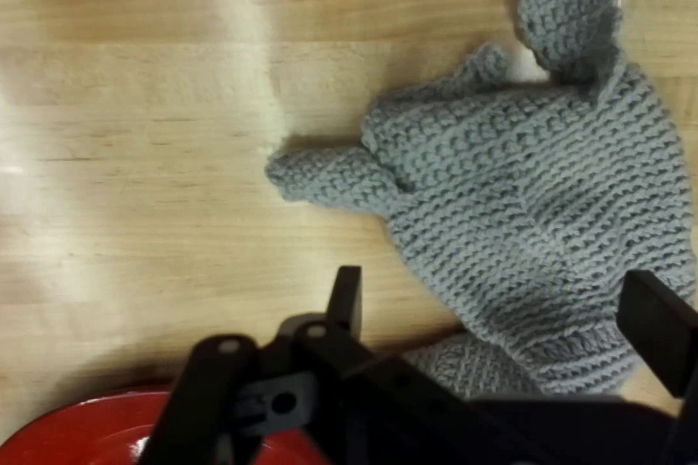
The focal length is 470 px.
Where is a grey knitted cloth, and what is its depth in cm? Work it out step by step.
Pixel: (524, 185)
Opposite edges: (436, 81), (624, 377)
Apparent size = sqrt((624 - 436)**2 + (377 - 81)**2) = 351 px
Physical size ~ 16.9 cm
Depth = focal length * physical size / apparent size = 470 * 16.9 / 351 = 22.6 cm
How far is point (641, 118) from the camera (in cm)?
21.6
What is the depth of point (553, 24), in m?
0.203
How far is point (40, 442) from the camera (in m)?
0.274
